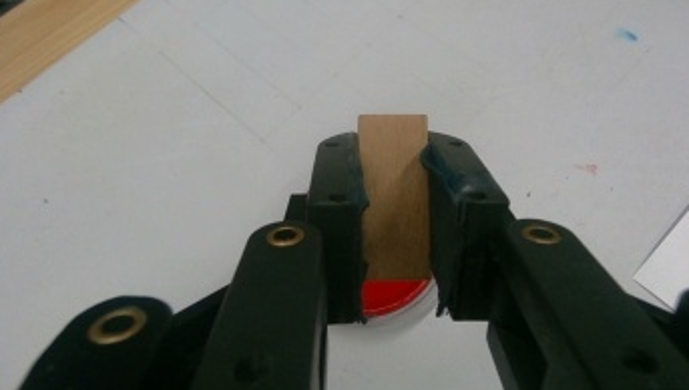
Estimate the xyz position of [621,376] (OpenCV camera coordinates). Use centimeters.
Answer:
(3.2, 2.1, 4.8)

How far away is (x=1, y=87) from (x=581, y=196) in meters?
0.365

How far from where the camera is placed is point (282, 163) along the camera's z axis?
0.805 ft

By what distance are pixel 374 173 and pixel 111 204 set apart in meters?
0.201

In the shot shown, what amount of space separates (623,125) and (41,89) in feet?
1.159

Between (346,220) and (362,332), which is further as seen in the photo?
(362,332)

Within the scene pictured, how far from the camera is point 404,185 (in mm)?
102

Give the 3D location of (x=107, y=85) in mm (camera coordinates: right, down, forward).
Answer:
(-150, -70, 282)

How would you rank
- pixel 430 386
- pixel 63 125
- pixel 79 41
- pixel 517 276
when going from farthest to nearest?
pixel 79 41 → pixel 63 125 → pixel 430 386 → pixel 517 276

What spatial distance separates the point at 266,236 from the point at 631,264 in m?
0.198

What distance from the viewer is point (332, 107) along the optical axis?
0.256 m

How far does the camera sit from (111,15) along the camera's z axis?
309 millimetres

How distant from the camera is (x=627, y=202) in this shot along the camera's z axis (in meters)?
0.213

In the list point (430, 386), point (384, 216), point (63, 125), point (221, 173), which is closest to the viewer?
point (384, 216)

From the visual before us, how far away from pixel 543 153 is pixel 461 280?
17.2cm

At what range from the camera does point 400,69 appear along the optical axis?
0.260 m

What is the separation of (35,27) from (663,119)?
420 millimetres

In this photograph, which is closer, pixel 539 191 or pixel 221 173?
pixel 539 191

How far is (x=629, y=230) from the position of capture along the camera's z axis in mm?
208

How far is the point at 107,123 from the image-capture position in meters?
0.270

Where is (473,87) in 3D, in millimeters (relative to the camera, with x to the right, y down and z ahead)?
(75, -63, 250)

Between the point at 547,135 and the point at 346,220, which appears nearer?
the point at 346,220

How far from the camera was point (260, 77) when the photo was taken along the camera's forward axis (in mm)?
270
